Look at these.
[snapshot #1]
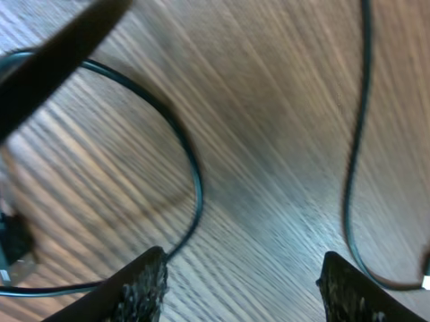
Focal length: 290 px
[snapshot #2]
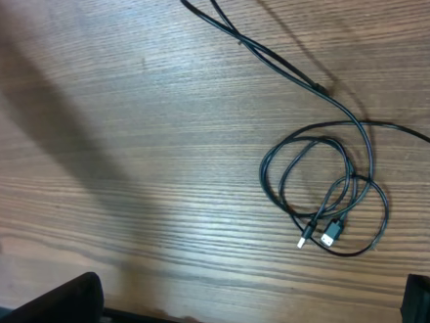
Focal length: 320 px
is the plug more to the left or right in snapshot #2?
Right.

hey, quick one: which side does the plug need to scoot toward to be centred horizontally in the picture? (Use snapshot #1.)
Right.

